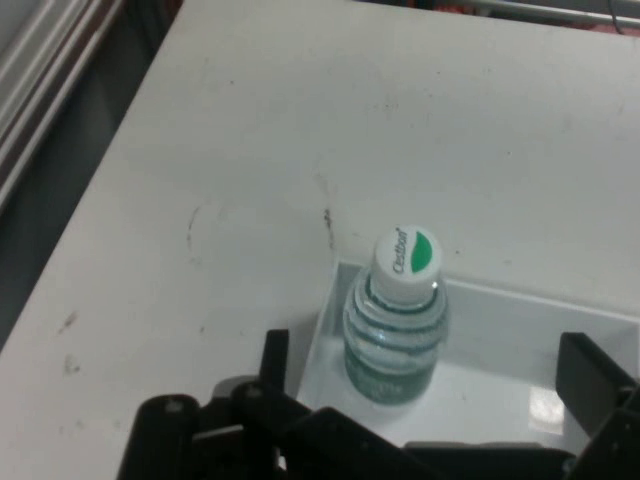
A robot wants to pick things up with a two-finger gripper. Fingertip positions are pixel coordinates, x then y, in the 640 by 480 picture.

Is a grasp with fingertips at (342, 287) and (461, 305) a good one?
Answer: Yes

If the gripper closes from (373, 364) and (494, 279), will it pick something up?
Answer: No

